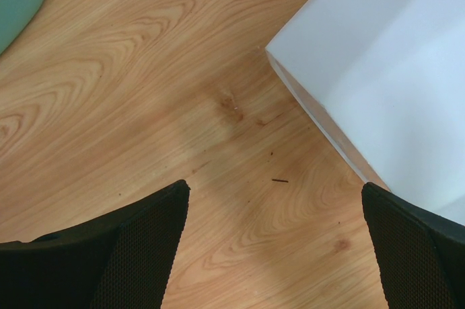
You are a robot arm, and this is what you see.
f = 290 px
In a straight line, how far is the mint-green container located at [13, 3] from the fingertips? I need it in inches. Answer in JSON. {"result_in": 9.9}
